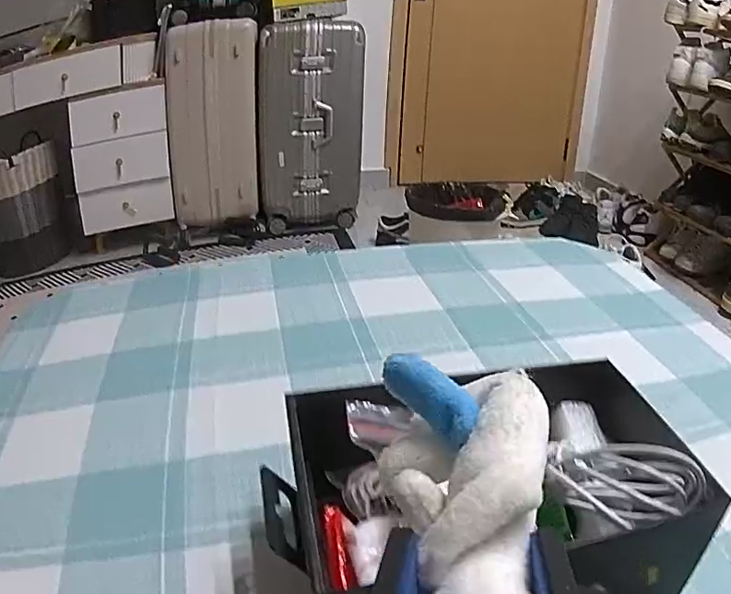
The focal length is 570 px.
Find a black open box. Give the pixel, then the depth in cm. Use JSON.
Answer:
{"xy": [675, 552], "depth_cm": 19.6}

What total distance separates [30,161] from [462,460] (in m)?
2.05

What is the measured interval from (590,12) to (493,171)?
918mm

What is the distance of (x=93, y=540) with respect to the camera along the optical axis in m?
0.27

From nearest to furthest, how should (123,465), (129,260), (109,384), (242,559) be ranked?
(242,559)
(123,465)
(109,384)
(129,260)

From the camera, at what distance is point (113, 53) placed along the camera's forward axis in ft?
5.30

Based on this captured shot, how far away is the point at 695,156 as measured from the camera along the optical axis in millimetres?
1539

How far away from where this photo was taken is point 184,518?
289 millimetres

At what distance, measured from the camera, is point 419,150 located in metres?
2.48

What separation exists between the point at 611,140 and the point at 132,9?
2072mm

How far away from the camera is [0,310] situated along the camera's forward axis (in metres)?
1.59

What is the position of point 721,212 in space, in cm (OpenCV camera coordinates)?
(106.9, -30.5, 148.8)

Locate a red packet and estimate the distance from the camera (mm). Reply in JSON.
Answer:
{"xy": [338, 547], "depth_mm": 219}

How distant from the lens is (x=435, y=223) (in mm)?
1316

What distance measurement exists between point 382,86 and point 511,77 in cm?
58.6

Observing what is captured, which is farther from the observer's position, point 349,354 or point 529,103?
point 529,103

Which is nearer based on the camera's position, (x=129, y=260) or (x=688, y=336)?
(x=688, y=336)

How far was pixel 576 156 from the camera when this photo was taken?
2602mm

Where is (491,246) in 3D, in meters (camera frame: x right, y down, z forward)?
(0.146, -0.061, 0.654)
